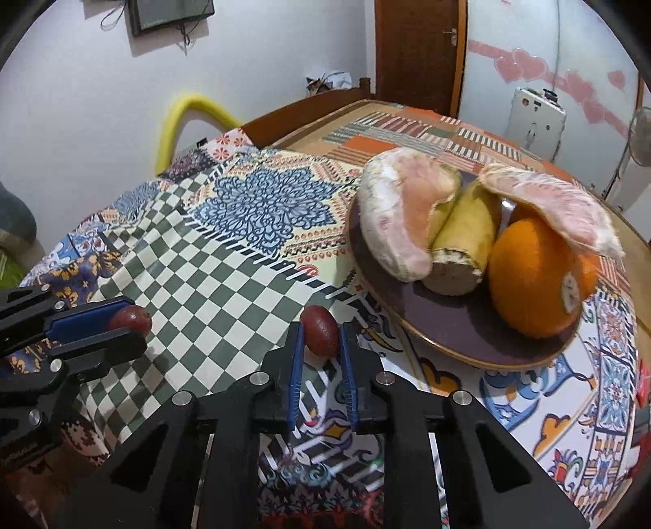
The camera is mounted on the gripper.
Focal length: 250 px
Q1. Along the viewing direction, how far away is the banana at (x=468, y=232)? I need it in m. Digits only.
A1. 0.123

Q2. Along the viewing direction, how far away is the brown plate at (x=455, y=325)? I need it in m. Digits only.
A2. 0.117

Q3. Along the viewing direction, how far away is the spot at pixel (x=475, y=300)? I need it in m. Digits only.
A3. 0.130

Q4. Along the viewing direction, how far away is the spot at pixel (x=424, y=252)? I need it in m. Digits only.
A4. 0.096

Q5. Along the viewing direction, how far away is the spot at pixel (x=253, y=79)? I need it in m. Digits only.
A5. 1.111

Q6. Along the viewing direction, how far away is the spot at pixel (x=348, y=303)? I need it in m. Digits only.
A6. 0.149

